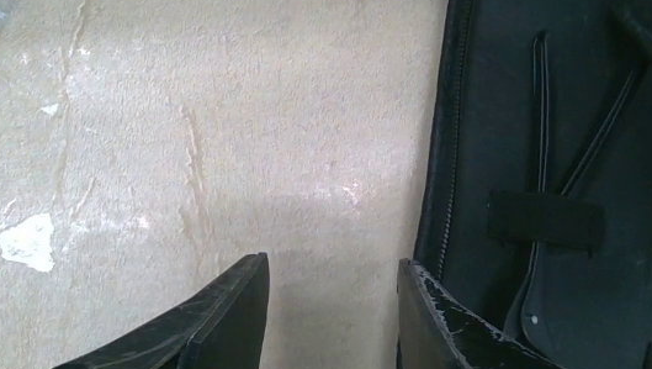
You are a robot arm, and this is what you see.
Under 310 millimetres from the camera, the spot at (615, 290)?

Yes.

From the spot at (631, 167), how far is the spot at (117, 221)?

roughly 172 millimetres

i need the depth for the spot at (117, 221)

About 169 millimetres.

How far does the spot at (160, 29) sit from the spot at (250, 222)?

70 millimetres or so.

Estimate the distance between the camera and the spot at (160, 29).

176 millimetres, roughly.

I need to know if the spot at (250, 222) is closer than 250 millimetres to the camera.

Yes.

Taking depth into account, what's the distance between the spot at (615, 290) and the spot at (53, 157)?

189 millimetres or so.

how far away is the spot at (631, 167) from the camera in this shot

Close to 177 millimetres.

